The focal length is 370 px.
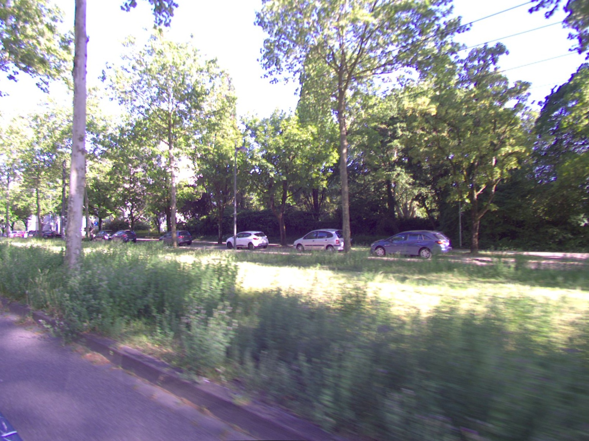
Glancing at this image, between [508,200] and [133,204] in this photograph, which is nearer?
[508,200]

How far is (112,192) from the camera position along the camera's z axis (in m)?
45.7

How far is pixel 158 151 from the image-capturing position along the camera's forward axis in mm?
40813

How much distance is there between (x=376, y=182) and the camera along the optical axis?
33413 millimetres

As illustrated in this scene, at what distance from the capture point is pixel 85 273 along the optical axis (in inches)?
292

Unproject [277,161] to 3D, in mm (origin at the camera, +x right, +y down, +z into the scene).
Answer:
(-1366, -4385, 27887)

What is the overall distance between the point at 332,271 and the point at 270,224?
29170mm

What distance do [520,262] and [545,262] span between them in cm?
149

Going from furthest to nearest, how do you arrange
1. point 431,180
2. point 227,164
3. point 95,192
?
point 95,192, point 227,164, point 431,180

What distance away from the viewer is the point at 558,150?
29268 millimetres

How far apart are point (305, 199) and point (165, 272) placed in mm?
38870

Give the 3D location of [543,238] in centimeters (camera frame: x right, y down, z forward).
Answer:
(1691, 121, 2615)

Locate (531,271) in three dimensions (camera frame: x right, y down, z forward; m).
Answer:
(6.69, 1.40, 10.87)

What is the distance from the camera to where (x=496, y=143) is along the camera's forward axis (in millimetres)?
22250

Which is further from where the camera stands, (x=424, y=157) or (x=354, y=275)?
(x=424, y=157)

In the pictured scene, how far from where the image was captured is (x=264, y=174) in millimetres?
29085

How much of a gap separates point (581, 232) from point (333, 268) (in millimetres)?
21595

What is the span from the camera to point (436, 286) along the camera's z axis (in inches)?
347

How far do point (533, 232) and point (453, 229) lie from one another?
5153 millimetres

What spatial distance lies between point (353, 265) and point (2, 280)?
10.1 m

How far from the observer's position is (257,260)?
15741mm

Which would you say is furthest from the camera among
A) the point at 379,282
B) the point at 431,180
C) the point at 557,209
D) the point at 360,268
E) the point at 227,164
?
the point at 227,164

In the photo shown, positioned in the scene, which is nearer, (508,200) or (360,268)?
(360,268)
